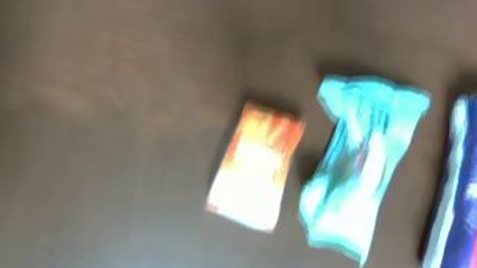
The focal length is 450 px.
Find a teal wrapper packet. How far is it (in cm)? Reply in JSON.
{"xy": [374, 109], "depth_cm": 29.8}
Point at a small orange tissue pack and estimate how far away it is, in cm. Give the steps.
Pixel: (252, 171)
Opposite edges: (238, 221), (274, 112)
Apparent span = √((274 − 238)² + (221 − 112)²) = 115 px
Real span ≈ 7.9 cm
Depth = focal length × real span / apparent span = 450 × 7.9 / 115 = 30.9 cm
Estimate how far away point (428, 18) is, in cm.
34.5
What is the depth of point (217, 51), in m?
0.349
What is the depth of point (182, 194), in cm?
33.7
